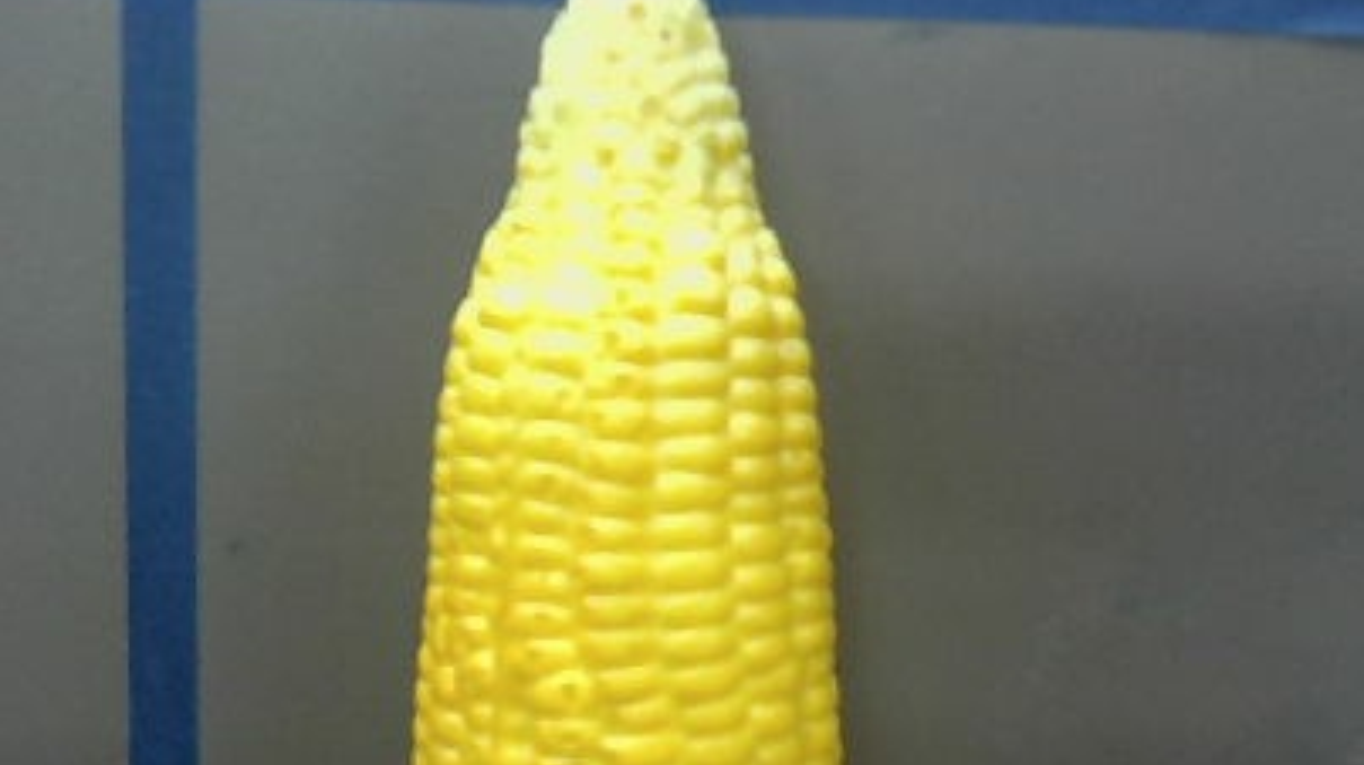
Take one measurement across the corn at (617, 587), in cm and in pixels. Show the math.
Physical size ≈ 4.2 cm
Edges: (428, 587), (827, 587)
Size in pixels = 827 - 428 = 399 px
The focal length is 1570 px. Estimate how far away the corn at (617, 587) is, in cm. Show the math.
Depth = focal length × physical size / size in pixels = 1570 × 4.2 / 399 = 16.5 cm
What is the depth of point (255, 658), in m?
0.204
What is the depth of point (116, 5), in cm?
19.0
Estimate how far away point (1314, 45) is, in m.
0.171
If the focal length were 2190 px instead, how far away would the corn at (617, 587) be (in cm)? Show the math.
Depth = focal length × physical size / size in pixels = 2190 × 4.2 / 399 = 23.1 cm
